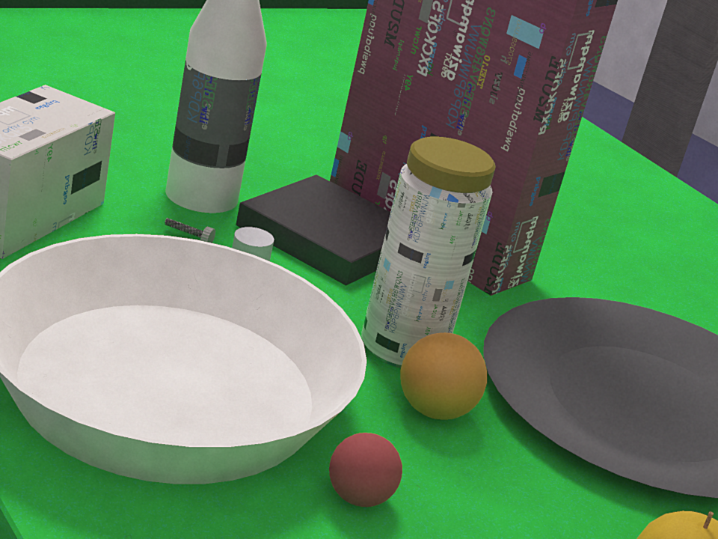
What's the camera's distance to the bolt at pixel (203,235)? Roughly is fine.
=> 1.01m
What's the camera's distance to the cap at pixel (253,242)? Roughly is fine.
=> 1.00m
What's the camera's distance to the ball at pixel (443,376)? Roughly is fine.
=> 0.84m
